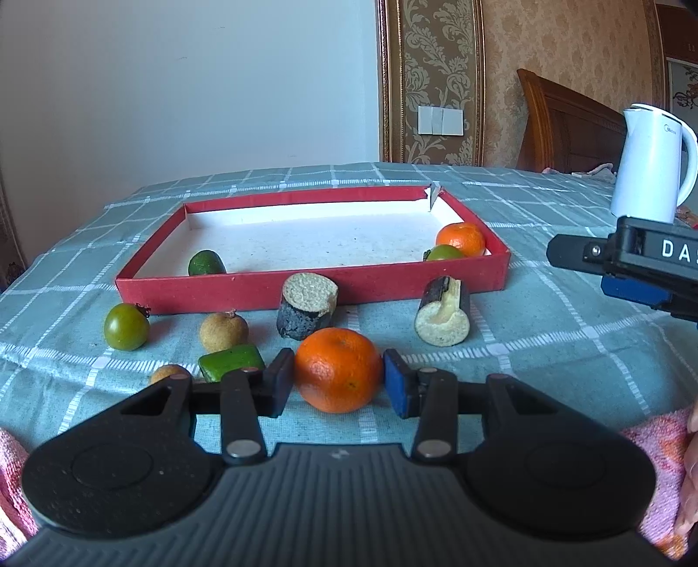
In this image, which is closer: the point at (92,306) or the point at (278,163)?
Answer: the point at (92,306)
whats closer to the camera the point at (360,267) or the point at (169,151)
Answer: the point at (360,267)
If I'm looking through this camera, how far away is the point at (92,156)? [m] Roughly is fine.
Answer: 0.69 meters
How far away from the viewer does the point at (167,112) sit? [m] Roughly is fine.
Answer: 0.72 meters
